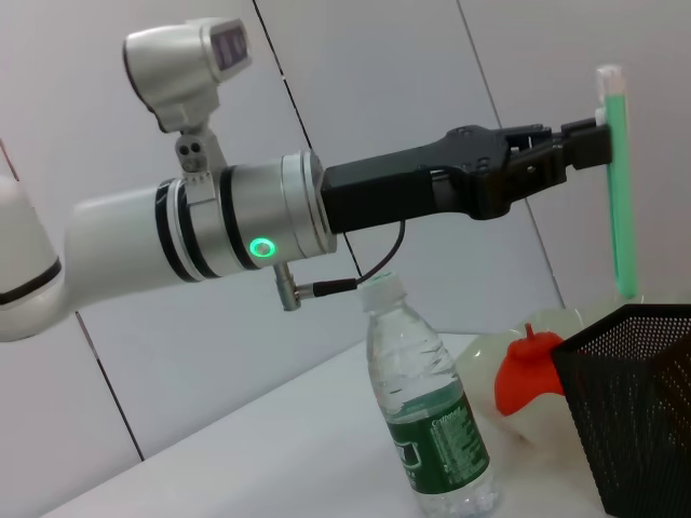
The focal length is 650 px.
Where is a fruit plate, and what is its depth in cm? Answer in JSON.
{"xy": [561, 322], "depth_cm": 62.4}
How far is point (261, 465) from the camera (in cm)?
69.1
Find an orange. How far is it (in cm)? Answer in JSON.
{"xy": [525, 373], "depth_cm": 52.8}
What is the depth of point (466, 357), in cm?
61.6
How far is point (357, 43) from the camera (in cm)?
82.4
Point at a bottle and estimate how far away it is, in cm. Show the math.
Location: (428, 414)
Opposite edges: (382, 413), (461, 383)
Span in the image = √((461 − 382)² + (413 − 383)²) = 85 px
Real span ≈ 5.8 cm
Distance from the camera = focal length × real span / span in the image = 650 × 5.8 / 85 = 44.4 cm
